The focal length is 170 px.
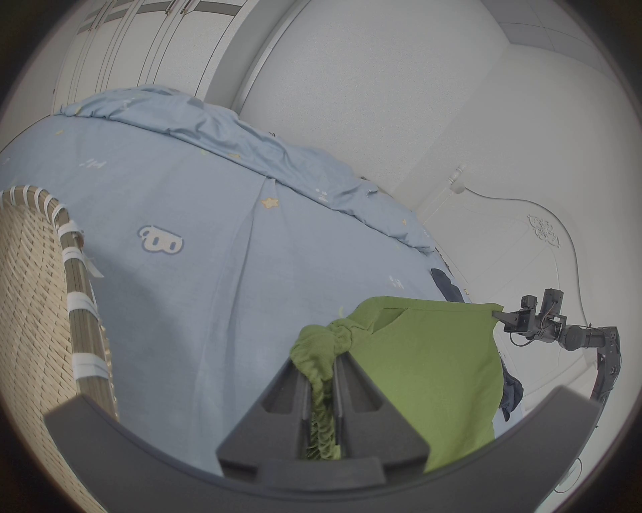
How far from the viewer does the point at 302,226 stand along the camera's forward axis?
0.982ft

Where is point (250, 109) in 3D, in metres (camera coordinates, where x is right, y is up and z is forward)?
(-0.509, 1.062, 0.962)

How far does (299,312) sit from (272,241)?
103 millimetres

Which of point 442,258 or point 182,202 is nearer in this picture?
point 182,202

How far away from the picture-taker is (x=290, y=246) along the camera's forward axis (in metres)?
0.245

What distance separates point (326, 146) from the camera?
1238 millimetres

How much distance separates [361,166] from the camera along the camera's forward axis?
1.391 metres

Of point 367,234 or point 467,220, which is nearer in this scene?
point 367,234

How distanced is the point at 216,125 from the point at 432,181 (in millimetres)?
1501

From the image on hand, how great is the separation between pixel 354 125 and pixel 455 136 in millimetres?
885

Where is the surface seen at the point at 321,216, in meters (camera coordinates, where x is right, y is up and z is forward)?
(0.001, 0.089, 0.373)

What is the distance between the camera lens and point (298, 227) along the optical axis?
11.35 inches

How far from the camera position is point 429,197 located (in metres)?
1.176

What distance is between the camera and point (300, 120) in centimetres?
107.7

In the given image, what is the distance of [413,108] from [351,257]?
1606 millimetres

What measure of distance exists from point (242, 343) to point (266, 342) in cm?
2.1

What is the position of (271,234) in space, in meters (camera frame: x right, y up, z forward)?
(-0.070, 0.032, 0.239)

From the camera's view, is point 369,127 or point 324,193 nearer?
point 324,193

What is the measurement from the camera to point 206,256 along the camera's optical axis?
0.157 metres

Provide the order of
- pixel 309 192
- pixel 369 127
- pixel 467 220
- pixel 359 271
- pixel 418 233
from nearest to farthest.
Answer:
pixel 359 271
pixel 309 192
pixel 418 233
pixel 467 220
pixel 369 127

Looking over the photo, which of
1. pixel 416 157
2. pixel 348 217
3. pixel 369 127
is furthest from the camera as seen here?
pixel 416 157

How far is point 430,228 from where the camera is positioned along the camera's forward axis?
3.579ft

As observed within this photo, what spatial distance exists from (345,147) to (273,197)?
1262 mm
